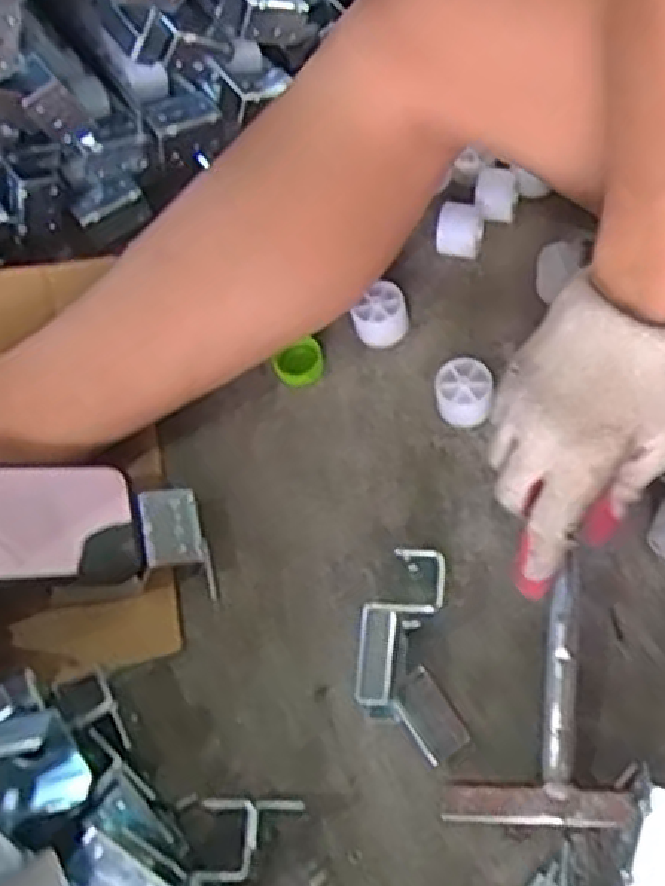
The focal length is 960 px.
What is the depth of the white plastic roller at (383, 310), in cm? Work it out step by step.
Opposite edges: (381, 279), (381, 350)
Physical size ≈ 4.5 cm
Size in pixels = 350 − 279 = 71 px
Distance from the camera = focal length × physical size / size in pixels = 960 × 4.5 / 71 = 60.8 cm
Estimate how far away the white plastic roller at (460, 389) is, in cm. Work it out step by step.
Opposite edges: (464, 356), (464, 430)
Physical size ≈ 4.5 cm
Size in pixels = 430 − 356 = 74 px
Distance from the camera = focal length × physical size / size in pixels = 960 × 4.5 / 74 = 58.4 cm
